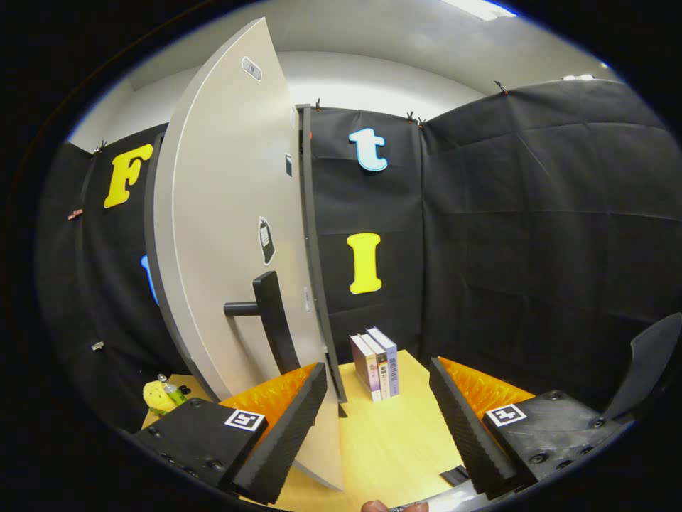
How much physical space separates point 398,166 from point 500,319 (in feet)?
2.995

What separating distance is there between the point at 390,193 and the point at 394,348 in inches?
30.79

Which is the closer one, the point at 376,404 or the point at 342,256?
the point at 376,404

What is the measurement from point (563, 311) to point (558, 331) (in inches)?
3.40

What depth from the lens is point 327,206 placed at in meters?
0.981

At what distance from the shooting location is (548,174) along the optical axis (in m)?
0.457

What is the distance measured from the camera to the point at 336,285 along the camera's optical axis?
1033mm

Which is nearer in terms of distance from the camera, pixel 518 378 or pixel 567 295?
pixel 567 295

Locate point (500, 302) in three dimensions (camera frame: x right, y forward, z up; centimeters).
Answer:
(60.1, 71.9, -20.2)

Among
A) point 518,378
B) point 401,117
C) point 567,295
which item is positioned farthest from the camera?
point 401,117

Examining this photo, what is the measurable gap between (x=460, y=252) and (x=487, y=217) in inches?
8.79

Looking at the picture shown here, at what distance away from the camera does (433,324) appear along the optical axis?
3.659 feet

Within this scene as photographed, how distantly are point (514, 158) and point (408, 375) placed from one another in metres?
0.960

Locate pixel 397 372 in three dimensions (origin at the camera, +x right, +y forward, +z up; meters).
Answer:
(0.159, 0.605, -0.405)

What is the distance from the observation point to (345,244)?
101.9cm

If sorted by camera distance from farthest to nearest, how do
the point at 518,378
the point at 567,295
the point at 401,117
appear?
the point at 401,117 > the point at 518,378 > the point at 567,295

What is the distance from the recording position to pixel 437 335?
1092mm

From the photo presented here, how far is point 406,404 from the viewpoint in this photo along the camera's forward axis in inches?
21.65

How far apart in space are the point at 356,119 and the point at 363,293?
0.973 m

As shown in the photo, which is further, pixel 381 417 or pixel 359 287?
pixel 359 287

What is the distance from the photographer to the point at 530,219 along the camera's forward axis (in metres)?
0.565

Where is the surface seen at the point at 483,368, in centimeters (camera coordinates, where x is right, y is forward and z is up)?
(62.8, 79.4, -58.7)

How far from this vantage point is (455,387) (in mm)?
90
